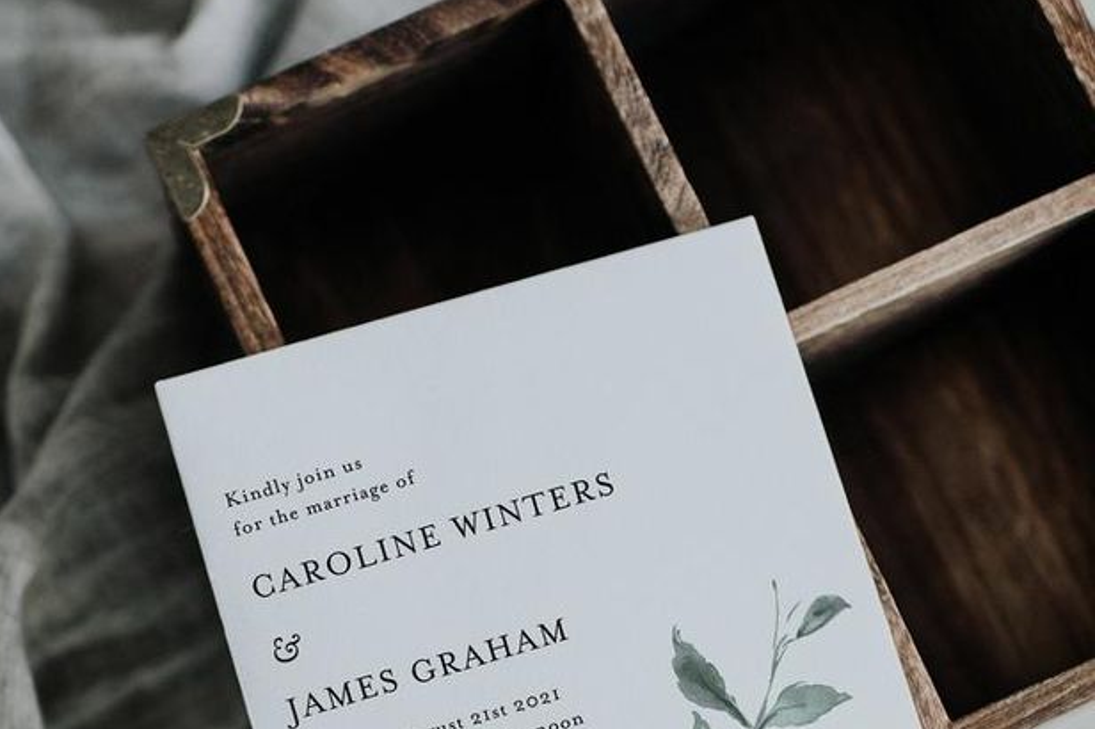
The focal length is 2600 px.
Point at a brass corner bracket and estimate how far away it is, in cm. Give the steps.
Location: (187, 152)
Endpoints: (173, 207), (224, 95)
Size in the image = √((224 − 173)² + (207 − 95)²) = 123 px
Physical size ≈ 2.6 cm
Depth = focal length × physical size / size in the image = 2600 × 2.6 / 123 = 55.0 cm
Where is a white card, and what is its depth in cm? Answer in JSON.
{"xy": [582, 724], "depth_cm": 53.4}
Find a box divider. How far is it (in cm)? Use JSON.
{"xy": [626, 93], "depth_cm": 55.1}
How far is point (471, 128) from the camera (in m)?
0.619
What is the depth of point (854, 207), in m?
0.628
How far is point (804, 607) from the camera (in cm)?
53.8
